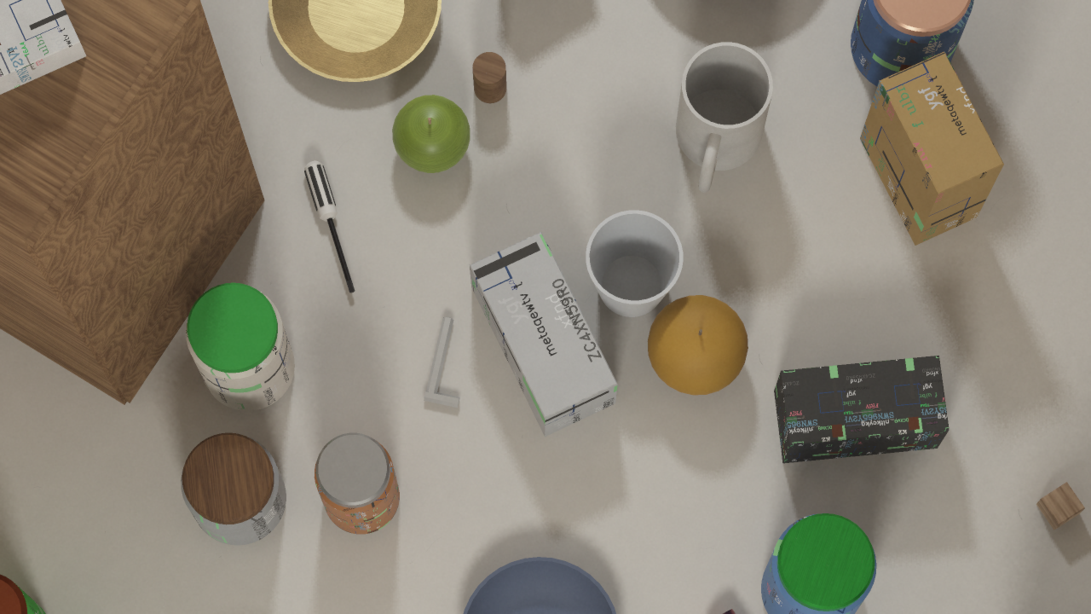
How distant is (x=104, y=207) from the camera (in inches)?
80.95

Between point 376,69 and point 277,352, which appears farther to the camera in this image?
point 376,69

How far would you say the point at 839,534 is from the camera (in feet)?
7.36

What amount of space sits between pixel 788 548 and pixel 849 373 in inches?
7.02

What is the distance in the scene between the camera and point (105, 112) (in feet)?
6.49

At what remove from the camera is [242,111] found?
2.48m

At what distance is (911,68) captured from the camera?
7.642 feet

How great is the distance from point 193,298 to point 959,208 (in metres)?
0.63

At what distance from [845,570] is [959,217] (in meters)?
0.35

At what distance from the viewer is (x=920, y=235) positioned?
2421 millimetres

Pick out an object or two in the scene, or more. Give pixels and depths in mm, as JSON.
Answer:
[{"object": "screwdriver", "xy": [326, 208], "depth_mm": 2441}, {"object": "jar", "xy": [819, 568], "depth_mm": 2236}]

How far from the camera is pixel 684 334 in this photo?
235.5 cm

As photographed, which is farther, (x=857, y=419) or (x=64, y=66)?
(x=857, y=419)

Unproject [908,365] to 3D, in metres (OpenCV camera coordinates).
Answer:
(0.288, 0.046, 2.349)

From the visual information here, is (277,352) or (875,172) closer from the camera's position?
(277,352)

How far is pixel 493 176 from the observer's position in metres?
2.46

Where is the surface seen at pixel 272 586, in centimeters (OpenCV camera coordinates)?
(-22.0, 22.4, 237.9)

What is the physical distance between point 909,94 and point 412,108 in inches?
15.98
